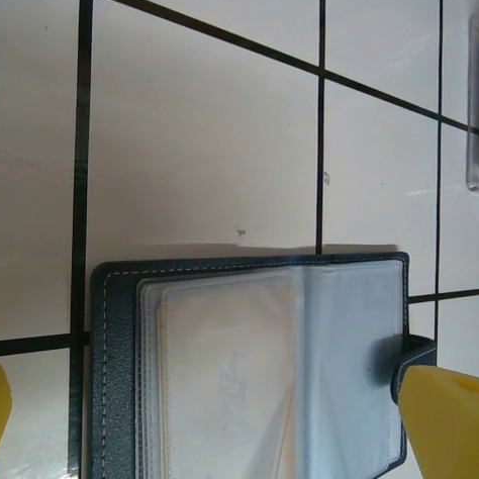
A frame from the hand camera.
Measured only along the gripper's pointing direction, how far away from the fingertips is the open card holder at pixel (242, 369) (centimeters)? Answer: 2.9 cm
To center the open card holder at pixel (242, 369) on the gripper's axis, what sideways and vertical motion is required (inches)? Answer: right 0.5 in, down 0.9 in
